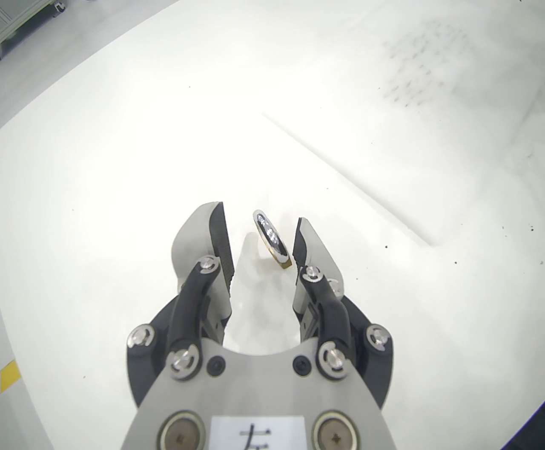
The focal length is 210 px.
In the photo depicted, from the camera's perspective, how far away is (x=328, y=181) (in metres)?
0.181

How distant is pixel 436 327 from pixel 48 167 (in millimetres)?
419

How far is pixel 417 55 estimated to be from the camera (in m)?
0.195

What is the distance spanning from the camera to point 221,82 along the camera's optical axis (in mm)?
217

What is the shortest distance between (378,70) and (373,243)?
17.7cm

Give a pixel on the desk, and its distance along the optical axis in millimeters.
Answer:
[127,149], 213 millimeters

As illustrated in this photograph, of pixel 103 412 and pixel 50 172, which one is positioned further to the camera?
pixel 50 172

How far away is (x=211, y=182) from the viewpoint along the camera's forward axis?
19.4 cm

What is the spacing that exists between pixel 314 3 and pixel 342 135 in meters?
0.192

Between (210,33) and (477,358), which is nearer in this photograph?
(477,358)

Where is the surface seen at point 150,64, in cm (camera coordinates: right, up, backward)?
(-14.0, 19.8, -23.6)

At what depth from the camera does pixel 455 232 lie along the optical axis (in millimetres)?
162

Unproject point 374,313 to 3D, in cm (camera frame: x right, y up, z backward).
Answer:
(8.6, -6.9, -15.7)

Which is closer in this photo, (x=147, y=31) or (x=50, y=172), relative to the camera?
(x=50, y=172)

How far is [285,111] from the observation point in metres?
0.200

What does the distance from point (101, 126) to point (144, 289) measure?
19.6 cm

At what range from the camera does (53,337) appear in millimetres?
176

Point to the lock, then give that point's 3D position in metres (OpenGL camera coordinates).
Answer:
(273, 239), at (0.005, -0.008, -0.111)

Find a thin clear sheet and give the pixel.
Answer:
[383,162]

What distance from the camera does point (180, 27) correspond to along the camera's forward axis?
24.5cm
